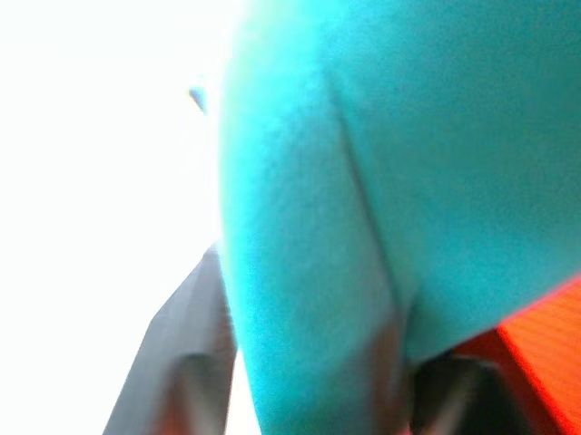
The spot at x=406, y=352 appears at a camera distance of 62 mm.
The segment joining the spot at x=490, y=247 and the spot at x=406, y=352 has a length of 24 mm.
The spot at x=309, y=420 and the spot at x=410, y=398 are 21 mm apart.
Judging by eye, the spot at x=410, y=398 is 65 mm from the camera.
Relative to the camera, the spot at x=136, y=377 sits at a depth of 58 mm.
The spot at x=436, y=360 appears at a camera distance of 61 mm.
A straight line from the spot at x=136, y=377 to the spot at x=436, y=360 would be 50 mm long.
